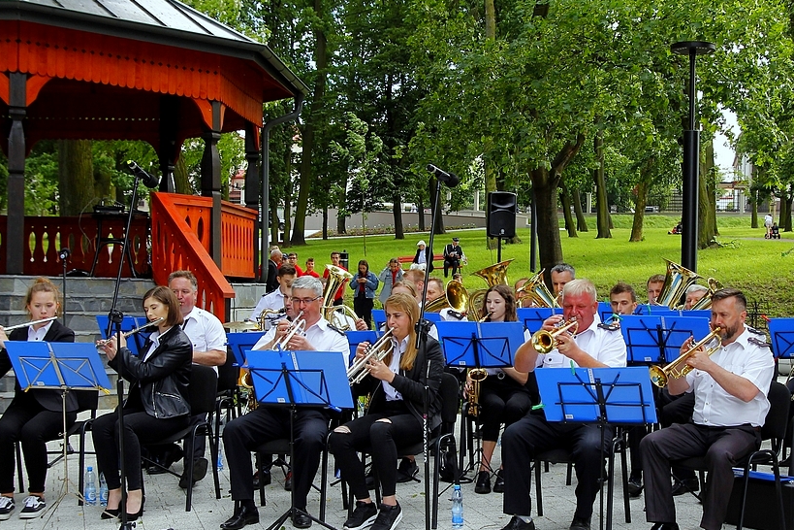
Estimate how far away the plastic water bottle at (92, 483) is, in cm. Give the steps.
Edge pixels: (91, 465), (91, 504)
Physical size ≈ 31.9 cm
Size in the image = 504 − 465 = 39 px
Focal length ≈ 1040 px
Distance from the camera = focal length × physical size / size in the image = 1040 × 31.9 / 39 = 850.7 cm
